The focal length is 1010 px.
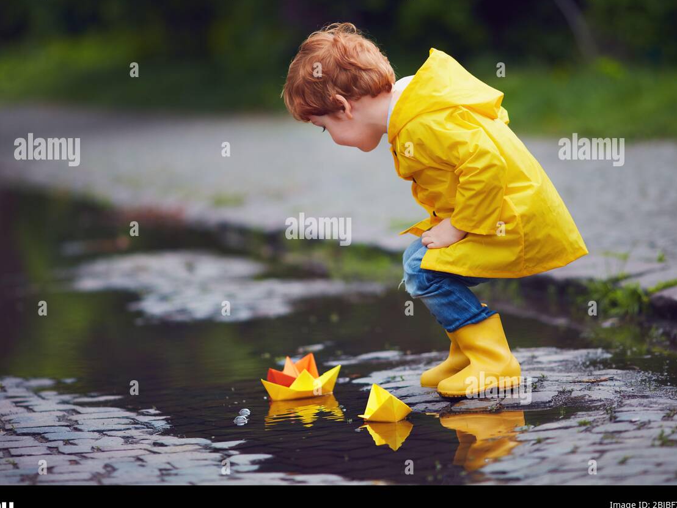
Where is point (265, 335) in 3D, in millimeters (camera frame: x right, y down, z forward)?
(-395, 439, 5445)

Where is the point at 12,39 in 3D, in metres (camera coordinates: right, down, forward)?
(-15.45, -10.17, 47.59)

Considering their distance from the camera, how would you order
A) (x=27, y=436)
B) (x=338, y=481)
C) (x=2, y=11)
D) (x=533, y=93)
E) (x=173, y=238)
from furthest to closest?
(x=2, y=11) → (x=533, y=93) → (x=173, y=238) → (x=27, y=436) → (x=338, y=481)

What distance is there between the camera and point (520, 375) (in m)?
3.94

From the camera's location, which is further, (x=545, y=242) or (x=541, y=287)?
(x=541, y=287)

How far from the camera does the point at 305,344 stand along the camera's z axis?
5.19m

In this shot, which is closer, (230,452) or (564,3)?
(230,452)

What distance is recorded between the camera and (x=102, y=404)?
4209mm

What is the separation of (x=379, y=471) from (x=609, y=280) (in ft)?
8.88

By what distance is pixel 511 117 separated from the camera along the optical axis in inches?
566

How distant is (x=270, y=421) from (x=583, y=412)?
1139mm

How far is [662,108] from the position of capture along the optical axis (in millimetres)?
12583

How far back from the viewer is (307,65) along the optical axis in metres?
3.80

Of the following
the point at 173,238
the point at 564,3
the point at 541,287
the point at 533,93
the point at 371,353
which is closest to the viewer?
the point at 371,353

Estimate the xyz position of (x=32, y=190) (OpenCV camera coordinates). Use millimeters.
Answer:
(-4384, -911, 14388)

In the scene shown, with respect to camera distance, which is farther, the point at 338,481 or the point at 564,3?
the point at 564,3

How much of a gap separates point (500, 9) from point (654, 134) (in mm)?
12594

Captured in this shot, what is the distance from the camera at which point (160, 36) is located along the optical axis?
33.5 meters

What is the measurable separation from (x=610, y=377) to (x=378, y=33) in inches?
815

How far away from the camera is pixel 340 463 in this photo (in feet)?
10.5

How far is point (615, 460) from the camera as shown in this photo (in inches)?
118

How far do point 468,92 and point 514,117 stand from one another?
11.4 m

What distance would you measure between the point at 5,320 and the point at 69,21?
36881mm
